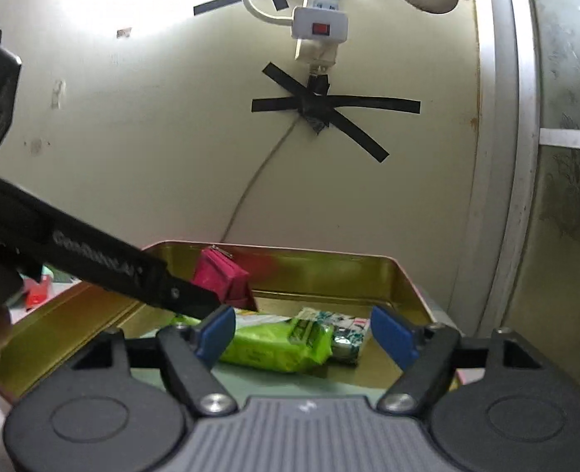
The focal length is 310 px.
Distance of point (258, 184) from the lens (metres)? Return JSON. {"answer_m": 0.414}
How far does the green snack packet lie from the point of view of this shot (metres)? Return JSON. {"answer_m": 0.193}
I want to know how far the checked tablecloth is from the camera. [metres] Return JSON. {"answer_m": null}
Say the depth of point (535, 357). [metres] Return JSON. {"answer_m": 0.061}
